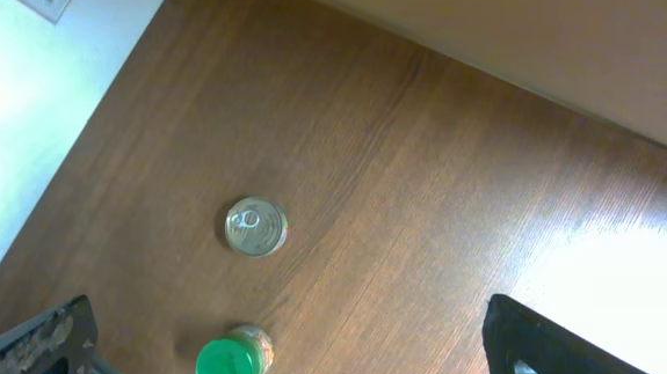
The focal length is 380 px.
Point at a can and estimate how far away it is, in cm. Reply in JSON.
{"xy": [255, 225], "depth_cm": 47.5}
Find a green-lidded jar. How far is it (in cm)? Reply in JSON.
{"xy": [234, 358], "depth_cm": 39.9}
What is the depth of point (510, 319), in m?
0.083
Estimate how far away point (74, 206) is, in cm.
57.8
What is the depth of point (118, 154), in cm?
57.7
